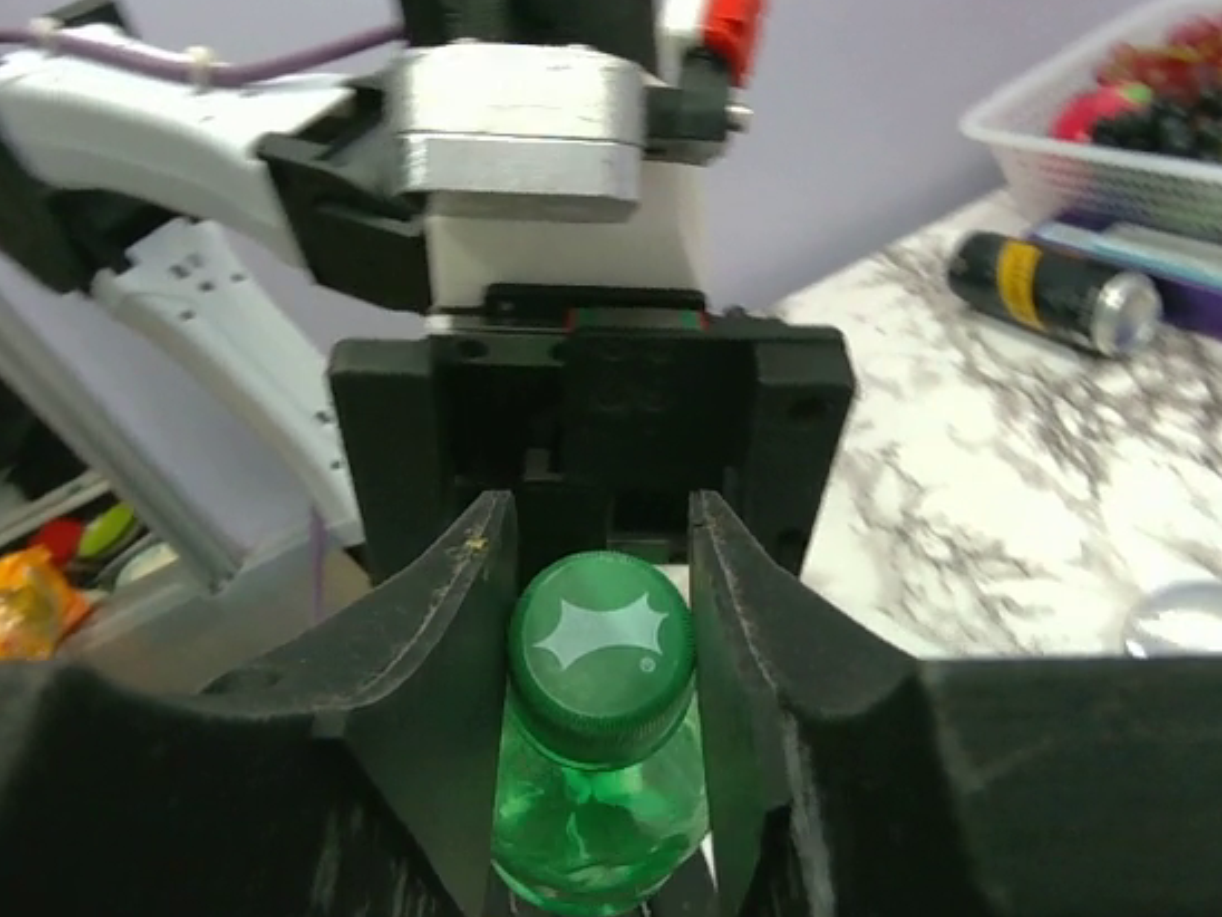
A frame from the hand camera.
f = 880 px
1. If I tell you to grab whichever is farther right in the image, which do you take, the dark can near (x=1102, y=309) or the green bottle cap near (x=600, y=632)?
A) the green bottle cap B) the dark can
B
2. If a sheet were pulled sideways across the picture so it covered the green bottle cap near (x=600, y=632) before the dark can near (x=1102, y=309), which side would it come from, left or right?
A) right B) left
B
3. A robot ignoring depth compares the image sizes of the dark can near (x=1102, y=309) and the green bottle cap near (x=600, y=632). Would it overestimate or underestimate the true size of the green bottle cap near (x=600, y=632) relative to the dark can near (x=1102, y=309)?
A) overestimate B) underestimate
A
